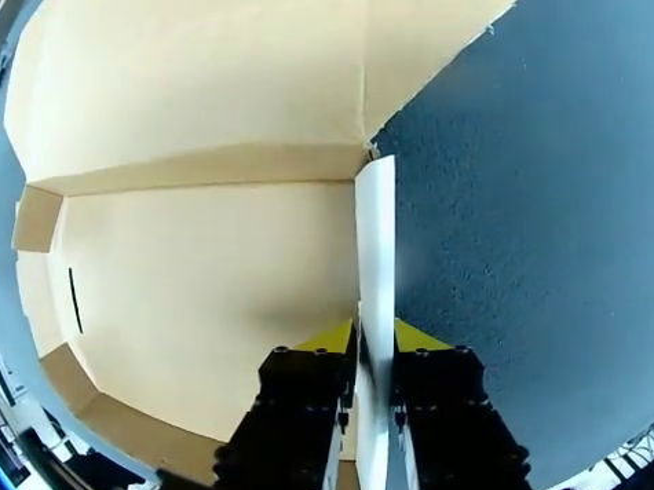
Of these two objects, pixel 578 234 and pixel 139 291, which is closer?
pixel 578 234

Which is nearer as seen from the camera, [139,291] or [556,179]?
[556,179]

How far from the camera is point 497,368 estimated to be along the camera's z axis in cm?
10.9

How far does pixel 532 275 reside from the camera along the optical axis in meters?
0.102

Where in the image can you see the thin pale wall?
(375, 247)

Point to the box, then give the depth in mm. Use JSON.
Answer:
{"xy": [208, 262], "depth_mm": 118}

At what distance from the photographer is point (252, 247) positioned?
0.114 m

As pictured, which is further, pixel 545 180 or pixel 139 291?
pixel 139 291

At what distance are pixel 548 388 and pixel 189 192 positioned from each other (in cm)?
20.1

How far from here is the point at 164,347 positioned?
0.131 metres

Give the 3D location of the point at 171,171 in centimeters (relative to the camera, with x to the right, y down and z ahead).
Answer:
(-6.7, -2.9, 10.7)

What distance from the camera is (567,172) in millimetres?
94

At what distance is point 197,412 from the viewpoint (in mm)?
135

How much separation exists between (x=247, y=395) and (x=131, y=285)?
81 millimetres

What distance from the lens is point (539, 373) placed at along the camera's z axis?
107 millimetres

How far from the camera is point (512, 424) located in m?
0.112

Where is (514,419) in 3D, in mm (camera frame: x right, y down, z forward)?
(95, 99, 112)

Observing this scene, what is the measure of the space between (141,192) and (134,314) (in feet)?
0.217

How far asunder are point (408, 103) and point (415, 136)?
14mm
